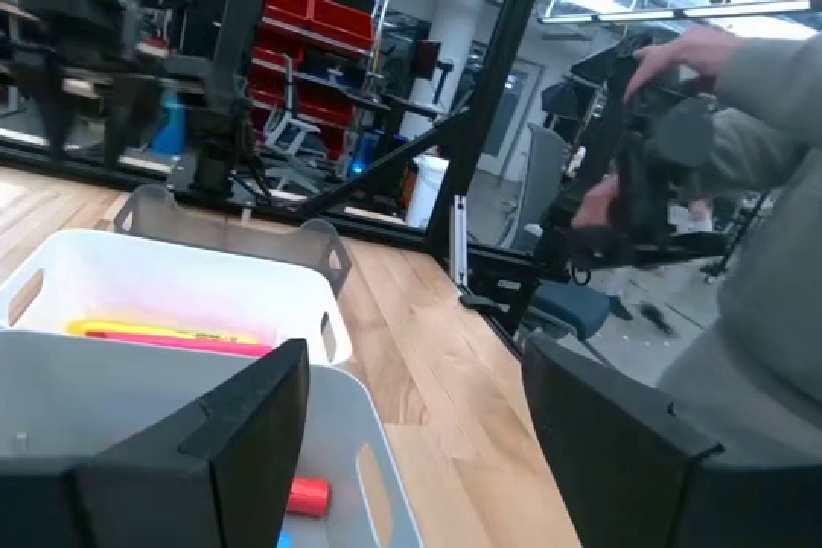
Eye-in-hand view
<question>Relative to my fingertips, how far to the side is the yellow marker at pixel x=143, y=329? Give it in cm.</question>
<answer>Approximately 19.1 centimeters left.</answer>
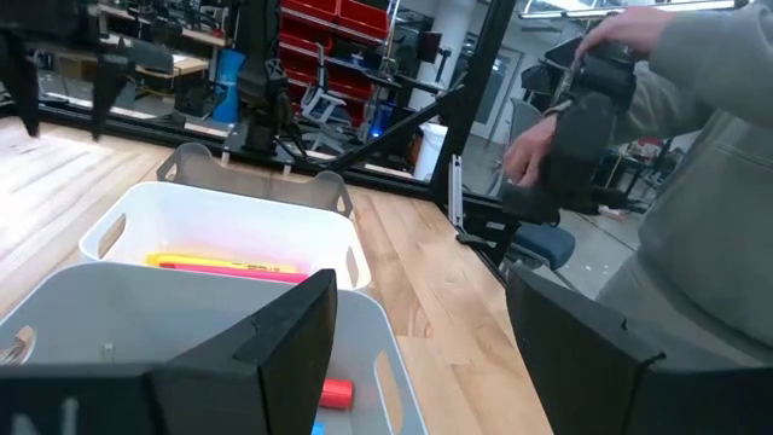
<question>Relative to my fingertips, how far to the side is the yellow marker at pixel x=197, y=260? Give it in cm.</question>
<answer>Approximately 19.8 centimeters left.</answer>
